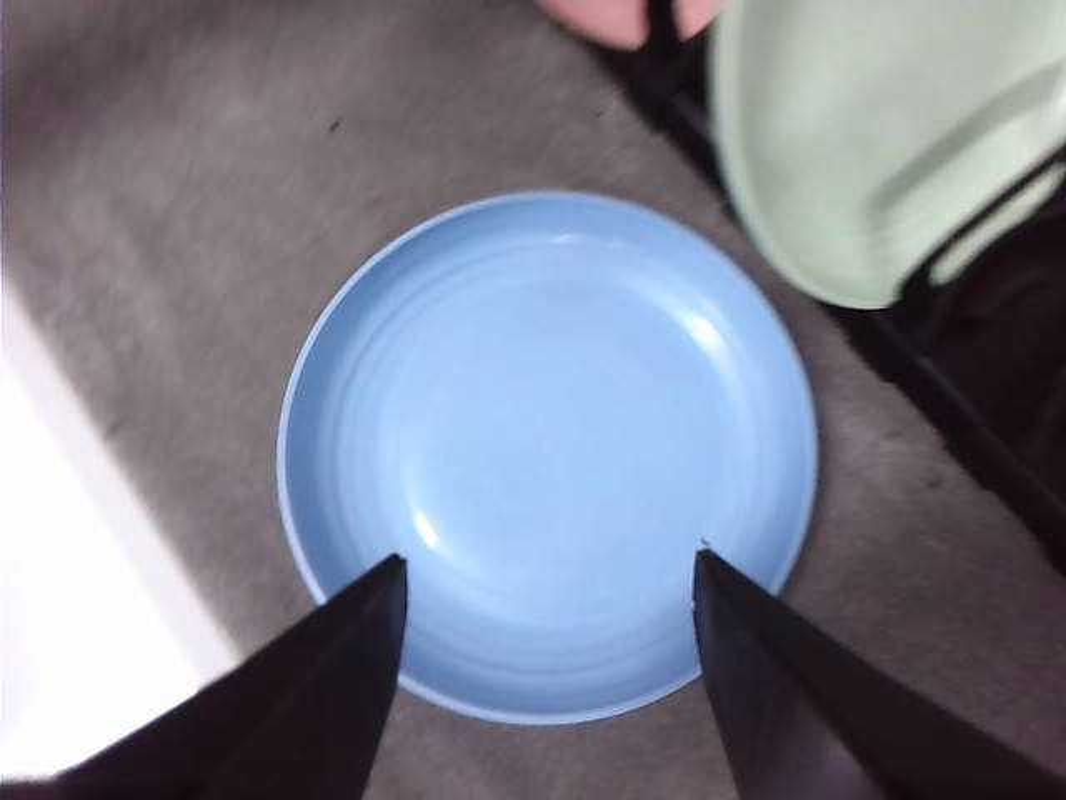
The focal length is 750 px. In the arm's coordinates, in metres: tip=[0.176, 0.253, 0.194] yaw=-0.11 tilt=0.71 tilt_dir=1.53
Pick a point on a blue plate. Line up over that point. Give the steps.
Blue plate: pixel (545, 399)
Going straight down, the gripper lands at: (570, 627)
Gap right in the picture ≈ -0.010 m
Gap up in the picture ≈ 0.089 m
Picture right, in the arm's axes = (cos(yaw), sin(yaw)) = (cos(-0.11), sin(-0.11)) = (0.994, -0.110)
Picture up, in the arm's axes = (-sin(yaw), cos(yaw)) = (0.110, 0.994)
Move = gap right · picture right + gap up · picture up = -0.010 · (0.994, -0.110) + 0.089 · (0.110, 0.994) = (0.000, 0.090) m
Target = tip + move = (0.176, 0.253) + (0.000, 0.090) = (0.176, 0.343) m
Length of the move = √(0.000² + 0.090²) = 0.090 m
Lined up already (within 0.02 m)? 0.090 ≥ 0.02, so no
